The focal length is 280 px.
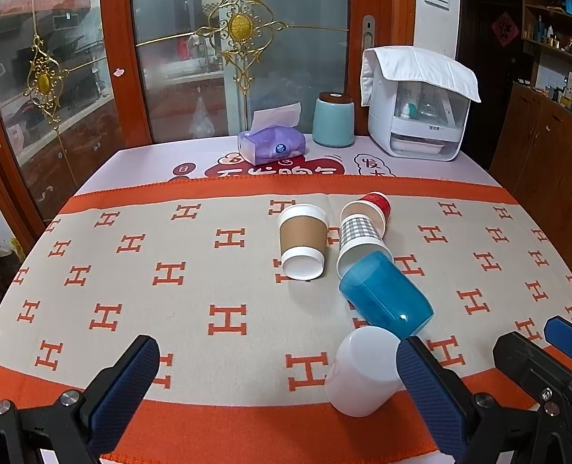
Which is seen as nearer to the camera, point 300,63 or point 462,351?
point 462,351

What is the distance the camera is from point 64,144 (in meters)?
1.25

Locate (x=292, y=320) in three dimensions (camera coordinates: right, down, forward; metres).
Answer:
(0.008, 0.105, 0.324)

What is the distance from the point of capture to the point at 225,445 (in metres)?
0.21

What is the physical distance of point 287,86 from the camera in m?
0.76

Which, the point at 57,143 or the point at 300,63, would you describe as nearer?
the point at 300,63

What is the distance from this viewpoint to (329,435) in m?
0.22

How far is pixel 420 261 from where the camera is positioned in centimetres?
40.1

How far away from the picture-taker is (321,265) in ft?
1.15

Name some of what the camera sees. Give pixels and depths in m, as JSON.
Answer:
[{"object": "teal canister", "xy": [333, 121], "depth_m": 0.675}, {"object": "purple tissue pack", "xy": [272, 143], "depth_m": 0.619}, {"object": "white cloth", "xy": [418, 68], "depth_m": 0.529}, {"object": "white appliance", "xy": [418, 118], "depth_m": 0.618}, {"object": "brown-sleeved coffee cup", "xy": [304, 240], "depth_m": 0.354}, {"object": "red paper cup", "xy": [377, 203], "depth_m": 0.410}]

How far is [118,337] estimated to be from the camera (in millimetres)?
291

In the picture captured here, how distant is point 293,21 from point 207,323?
768 mm

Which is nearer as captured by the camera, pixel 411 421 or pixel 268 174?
pixel 411 421

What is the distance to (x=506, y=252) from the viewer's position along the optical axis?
0.42m

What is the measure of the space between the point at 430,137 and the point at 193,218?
1.983 feet

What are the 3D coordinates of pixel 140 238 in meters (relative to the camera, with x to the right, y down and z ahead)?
(-0.247, 0.007, 0.435)

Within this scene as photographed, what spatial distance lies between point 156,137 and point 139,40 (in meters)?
0.33

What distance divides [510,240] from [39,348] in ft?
2.79
